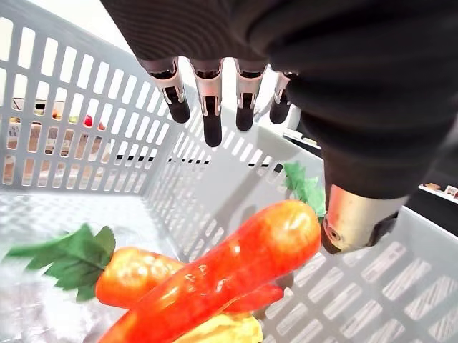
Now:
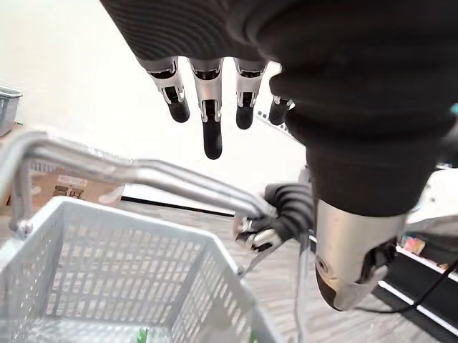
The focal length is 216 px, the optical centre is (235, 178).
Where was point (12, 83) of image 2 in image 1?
out of view
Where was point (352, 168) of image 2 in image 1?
on the gripper
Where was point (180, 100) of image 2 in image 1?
on the gripper
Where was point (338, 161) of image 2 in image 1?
on the gripper
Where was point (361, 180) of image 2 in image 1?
on the gripper
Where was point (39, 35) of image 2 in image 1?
out of view
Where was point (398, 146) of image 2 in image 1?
on the gripper
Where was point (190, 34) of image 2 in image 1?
on the gripper
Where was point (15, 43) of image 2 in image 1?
out of view
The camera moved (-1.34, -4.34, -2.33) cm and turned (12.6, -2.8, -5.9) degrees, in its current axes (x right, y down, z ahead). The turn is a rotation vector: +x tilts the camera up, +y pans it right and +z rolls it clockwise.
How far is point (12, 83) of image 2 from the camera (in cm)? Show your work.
In image 1: out of view, so can't triangulate
Depth by eye ~ 92.0 cm
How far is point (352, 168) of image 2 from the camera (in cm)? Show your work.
In image 1: it moves with the camera, so can't triangulate
Depth by eye ~ 8.1 cm
